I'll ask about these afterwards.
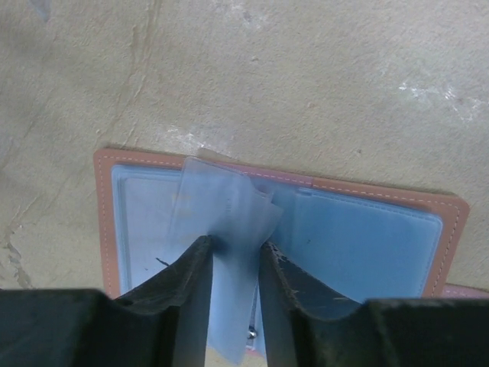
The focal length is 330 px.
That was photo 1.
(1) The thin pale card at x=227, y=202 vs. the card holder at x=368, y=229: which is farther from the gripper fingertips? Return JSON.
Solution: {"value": "card holder"}
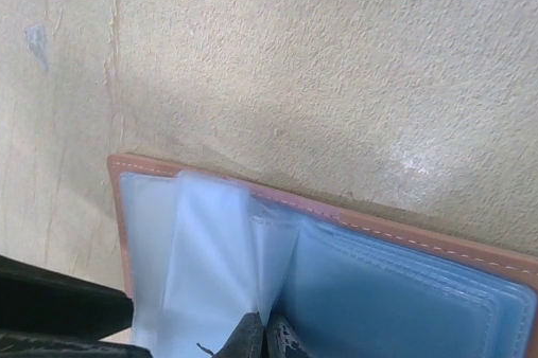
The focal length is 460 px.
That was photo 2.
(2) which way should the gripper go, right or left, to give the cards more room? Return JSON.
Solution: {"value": "left"}
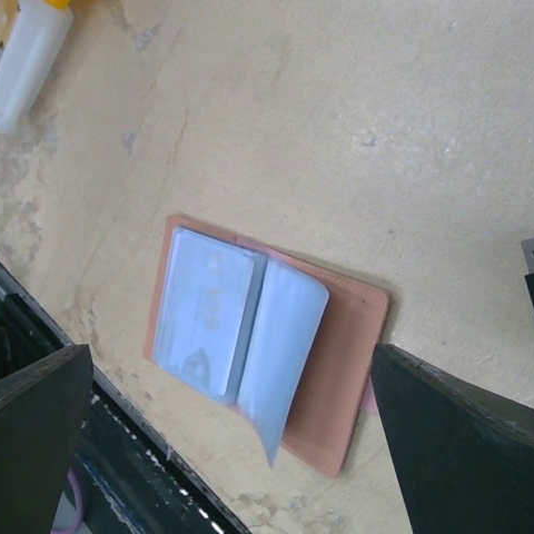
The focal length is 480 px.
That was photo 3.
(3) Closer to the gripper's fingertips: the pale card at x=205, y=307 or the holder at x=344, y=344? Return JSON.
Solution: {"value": "holder"}
